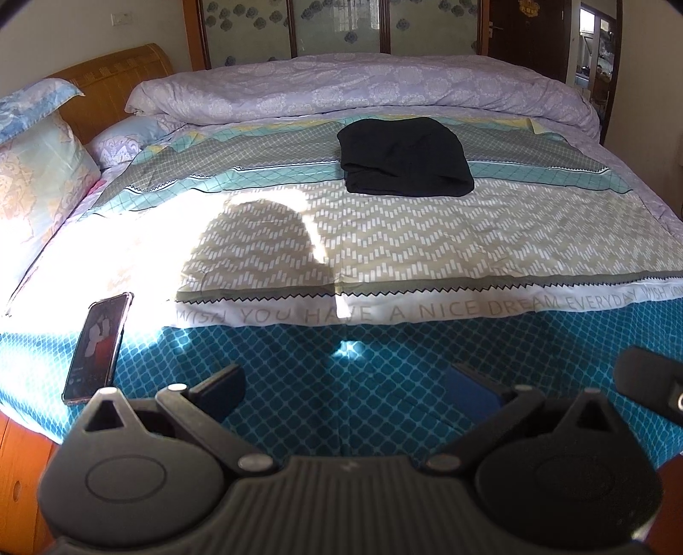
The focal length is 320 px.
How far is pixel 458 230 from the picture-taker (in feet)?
1.32

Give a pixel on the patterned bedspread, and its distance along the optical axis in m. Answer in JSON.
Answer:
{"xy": [427, 239], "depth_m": 0.396}

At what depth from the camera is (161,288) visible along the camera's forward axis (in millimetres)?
354

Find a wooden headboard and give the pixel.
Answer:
[111,81]

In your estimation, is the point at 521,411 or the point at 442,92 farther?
the point at 442,92

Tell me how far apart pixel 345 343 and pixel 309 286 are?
87mm

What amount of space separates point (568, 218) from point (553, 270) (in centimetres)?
17.3

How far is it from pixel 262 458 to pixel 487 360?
247 mm

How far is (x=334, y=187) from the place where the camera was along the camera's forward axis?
0.51m

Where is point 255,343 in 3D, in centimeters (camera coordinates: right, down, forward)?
(-8.9, 4.6, 28.7)

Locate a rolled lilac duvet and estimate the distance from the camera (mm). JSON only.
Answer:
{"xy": [363, 90], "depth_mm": 902}

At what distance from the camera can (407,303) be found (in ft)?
1.04

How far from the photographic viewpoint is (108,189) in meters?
0.62

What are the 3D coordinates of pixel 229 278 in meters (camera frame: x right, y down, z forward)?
(-0.142, -0.018, 0.359)

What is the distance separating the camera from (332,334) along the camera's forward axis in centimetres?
29.2

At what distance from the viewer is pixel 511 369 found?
0.25m

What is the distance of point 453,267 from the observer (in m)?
0.35

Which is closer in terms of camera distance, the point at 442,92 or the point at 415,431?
the point at 415,431

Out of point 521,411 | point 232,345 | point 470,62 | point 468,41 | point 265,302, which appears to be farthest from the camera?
point 468,41

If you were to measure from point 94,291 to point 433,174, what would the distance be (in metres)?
0.55

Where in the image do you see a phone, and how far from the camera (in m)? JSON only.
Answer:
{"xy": [98, 348], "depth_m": 0.279}
